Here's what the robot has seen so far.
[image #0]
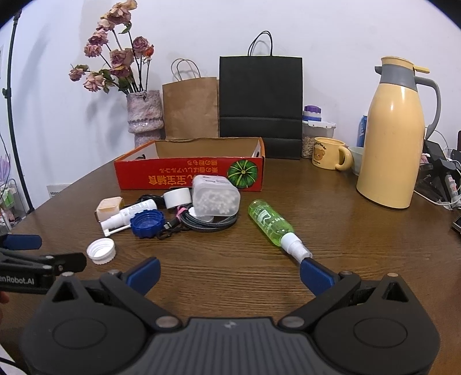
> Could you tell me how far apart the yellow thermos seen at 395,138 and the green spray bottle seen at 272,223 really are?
295 millimetres
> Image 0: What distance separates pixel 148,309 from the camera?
60 millimetres
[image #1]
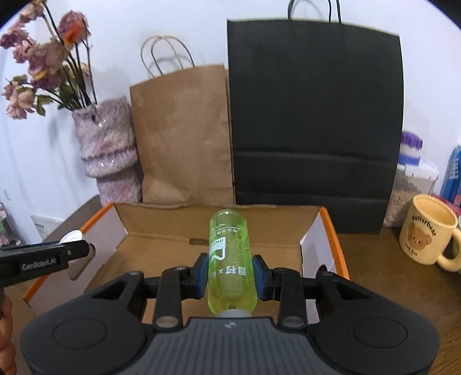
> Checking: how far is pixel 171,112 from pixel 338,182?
298 millimetres
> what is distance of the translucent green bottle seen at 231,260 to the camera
125 millimetres
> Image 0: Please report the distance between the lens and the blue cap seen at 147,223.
301 millimetres
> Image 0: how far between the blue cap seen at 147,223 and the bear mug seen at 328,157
489 millimetres
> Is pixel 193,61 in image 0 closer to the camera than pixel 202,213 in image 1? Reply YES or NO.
NO
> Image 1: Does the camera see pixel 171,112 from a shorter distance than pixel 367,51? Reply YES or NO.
NO
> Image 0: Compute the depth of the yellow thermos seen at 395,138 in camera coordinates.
297 millimetres
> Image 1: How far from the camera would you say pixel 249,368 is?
39 millimetres
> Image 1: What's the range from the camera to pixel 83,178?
554 millimetres
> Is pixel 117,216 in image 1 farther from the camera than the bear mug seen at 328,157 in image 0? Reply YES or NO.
NO
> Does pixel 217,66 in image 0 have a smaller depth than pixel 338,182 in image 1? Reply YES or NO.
NO
